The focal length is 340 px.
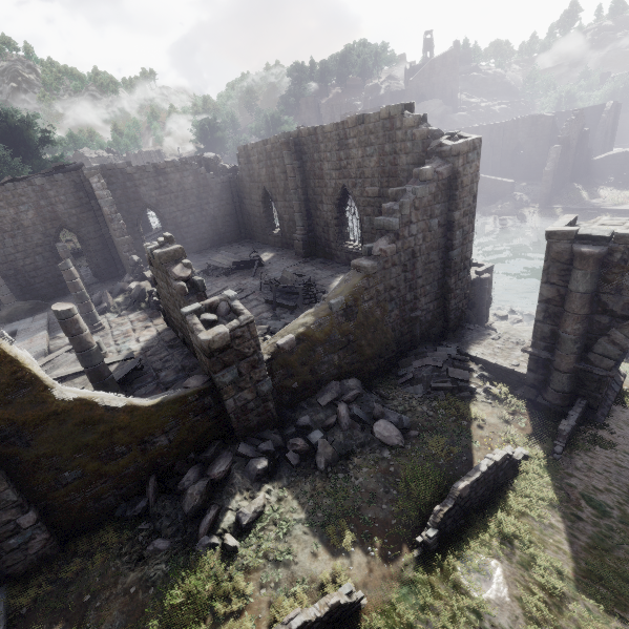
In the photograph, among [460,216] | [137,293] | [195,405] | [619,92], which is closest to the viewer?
[195,405]

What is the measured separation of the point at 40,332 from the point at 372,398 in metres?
15.5

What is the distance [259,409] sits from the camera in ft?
30.8

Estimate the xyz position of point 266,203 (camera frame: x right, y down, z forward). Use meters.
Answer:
(-3.42, -7.89, 24.02)

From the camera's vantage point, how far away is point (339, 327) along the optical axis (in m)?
10.8

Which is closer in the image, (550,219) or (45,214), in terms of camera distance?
(45,214)

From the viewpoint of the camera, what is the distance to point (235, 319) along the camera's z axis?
27.3 ft

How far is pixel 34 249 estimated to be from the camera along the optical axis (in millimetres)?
21118

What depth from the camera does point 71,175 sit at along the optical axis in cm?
2125

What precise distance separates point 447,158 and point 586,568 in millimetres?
11469

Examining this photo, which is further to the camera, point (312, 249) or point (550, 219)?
point (550, 219)

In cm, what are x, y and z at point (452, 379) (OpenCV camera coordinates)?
(486, 230, 1179)

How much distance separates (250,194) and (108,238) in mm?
10177

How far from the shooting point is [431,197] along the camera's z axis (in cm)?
1156

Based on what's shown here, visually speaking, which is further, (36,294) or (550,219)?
(550,219)

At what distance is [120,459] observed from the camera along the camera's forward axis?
7.83m

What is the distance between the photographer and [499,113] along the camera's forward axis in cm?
7313

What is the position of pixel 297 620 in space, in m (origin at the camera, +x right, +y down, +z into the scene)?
(-0.26, 4.74, 5.13)

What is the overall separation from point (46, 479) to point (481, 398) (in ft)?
39.4

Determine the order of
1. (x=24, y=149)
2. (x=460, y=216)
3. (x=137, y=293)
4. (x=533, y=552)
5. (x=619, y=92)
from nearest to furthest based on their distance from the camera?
(x=533, y=552), (x=460, y=216), (x=137, y=293), (x=24, y=149), (x=619, y=92)

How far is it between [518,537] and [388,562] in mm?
2690

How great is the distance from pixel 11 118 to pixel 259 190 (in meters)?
34.4

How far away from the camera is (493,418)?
34.1 ft
